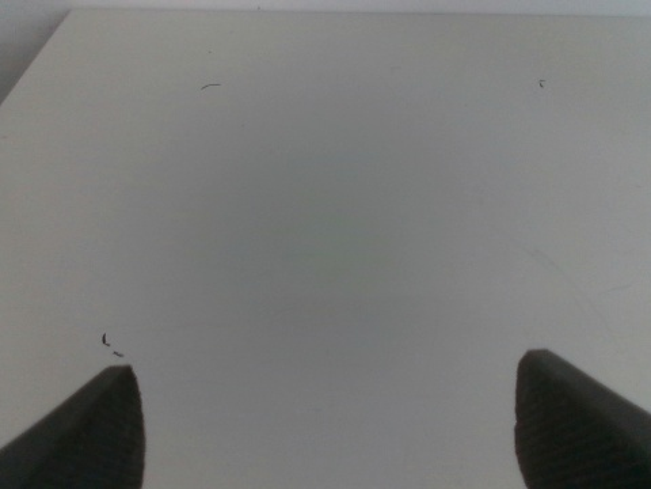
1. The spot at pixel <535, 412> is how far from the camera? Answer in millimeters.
Approx. 109 millimeters.
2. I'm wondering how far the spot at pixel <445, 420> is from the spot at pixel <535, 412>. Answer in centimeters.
Approx. 14.8 centimeters.
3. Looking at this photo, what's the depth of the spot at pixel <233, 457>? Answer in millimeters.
Approx. 236 millimeters.
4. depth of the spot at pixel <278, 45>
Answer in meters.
Approx. 0.531 meters.
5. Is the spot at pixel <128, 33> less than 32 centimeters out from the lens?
No.
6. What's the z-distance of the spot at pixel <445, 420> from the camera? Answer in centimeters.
Approx. 25.1 centimeters.
